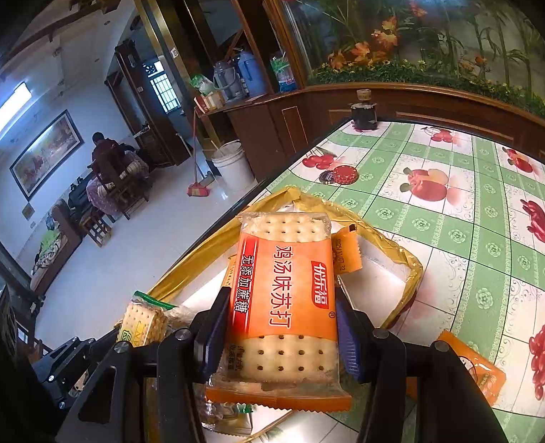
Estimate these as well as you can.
Give me the range from the camera to pixel (277, 381).
1. 79mm 2. 156mm 3. 306mm 4. 603mm
1
Which of pixel (182, 220) and pixel (158, 132) is at the front, depth-wise?
1. pixel (158, 132) 2. pixel (182, 220)
2
distance from camera to pixel (164, 286)?
1. 123mm 2. 226mm
2
Given pixel (189, 139) and pixel (374, 186), return the one closer to the camera.
1. pixel (374, 186) 2. pixel (189, 139)
1
